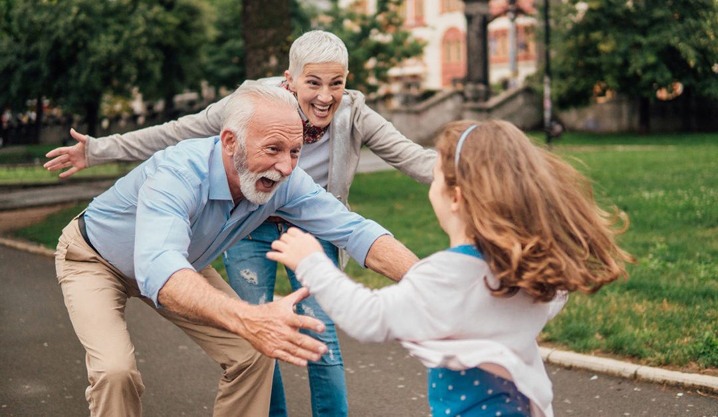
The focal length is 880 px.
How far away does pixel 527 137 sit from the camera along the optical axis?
268 cm

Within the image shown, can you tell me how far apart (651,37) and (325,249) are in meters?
27.5

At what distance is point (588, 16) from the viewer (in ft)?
102

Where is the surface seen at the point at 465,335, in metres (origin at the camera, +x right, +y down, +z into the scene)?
(0.30, 0.36, 2.49)

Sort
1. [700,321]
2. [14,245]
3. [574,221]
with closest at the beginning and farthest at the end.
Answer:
[574,221] < [700,321] < [14,245]

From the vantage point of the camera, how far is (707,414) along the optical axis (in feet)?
16.0

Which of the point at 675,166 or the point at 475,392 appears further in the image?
the point at 675,166

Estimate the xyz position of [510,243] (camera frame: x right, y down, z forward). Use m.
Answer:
(0.42, 0.10, 2.43)

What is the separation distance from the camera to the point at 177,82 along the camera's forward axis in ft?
136

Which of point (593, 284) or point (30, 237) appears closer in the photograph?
point (593, 284)

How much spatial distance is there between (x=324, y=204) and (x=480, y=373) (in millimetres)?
1388

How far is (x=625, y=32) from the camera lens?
99.6 feet

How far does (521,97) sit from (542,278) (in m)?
33.9

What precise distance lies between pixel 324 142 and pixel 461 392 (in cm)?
207

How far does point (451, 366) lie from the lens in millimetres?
2467

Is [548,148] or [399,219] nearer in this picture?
[548,148]

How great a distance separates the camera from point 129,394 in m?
3.37

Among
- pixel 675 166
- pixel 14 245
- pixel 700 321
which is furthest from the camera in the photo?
pixel 675 166

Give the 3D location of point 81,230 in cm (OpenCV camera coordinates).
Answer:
(-122, 10, 387)

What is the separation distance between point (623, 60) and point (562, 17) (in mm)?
2956

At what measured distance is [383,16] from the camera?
3356 cm

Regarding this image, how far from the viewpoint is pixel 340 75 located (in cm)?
421

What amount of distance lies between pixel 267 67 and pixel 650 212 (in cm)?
599
